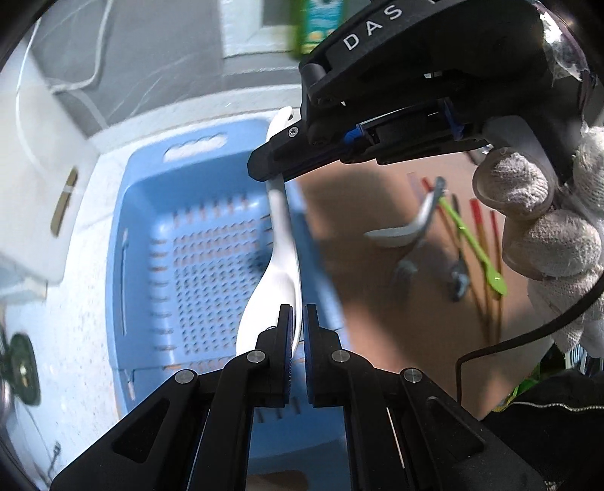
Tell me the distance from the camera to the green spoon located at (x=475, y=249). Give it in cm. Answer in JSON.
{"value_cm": 23.7}

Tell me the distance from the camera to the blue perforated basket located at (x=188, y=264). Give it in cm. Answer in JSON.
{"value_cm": 23.8}

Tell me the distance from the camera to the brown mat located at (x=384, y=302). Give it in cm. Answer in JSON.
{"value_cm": 21.3}

